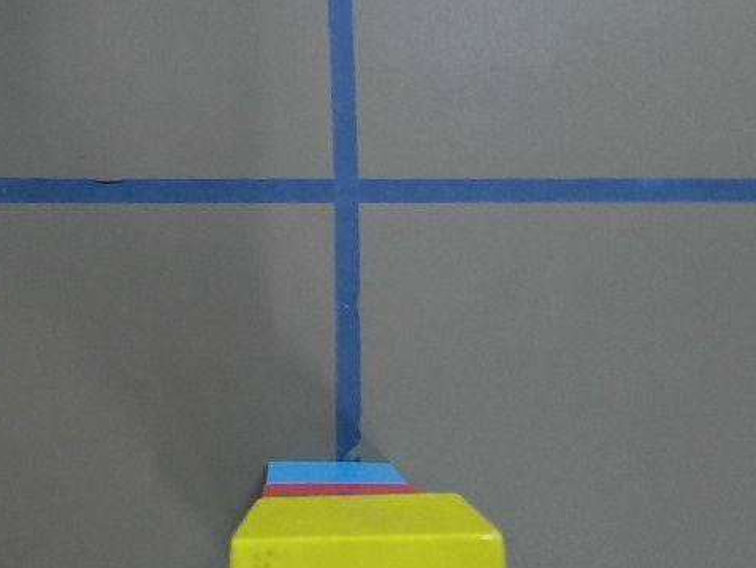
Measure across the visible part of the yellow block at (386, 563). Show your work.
Physical span ≈ 5.4 cm
Opposite edges: (232, 563), (504, 563)
Span in pixels = 504 − 232 = 272 px
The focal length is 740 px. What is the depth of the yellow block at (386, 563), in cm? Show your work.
Distance = focal length × physical span / span in pixels = 740 × 5.4 / 272 = 14.7 cm
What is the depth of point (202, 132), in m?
0.297
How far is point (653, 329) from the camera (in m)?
0.296
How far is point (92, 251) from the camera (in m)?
0.292
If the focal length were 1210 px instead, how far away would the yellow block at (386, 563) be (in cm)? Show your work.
Distance = focal length × physical span / span in pixels = 1210 × 5.4 / 272 = 24.0 cm
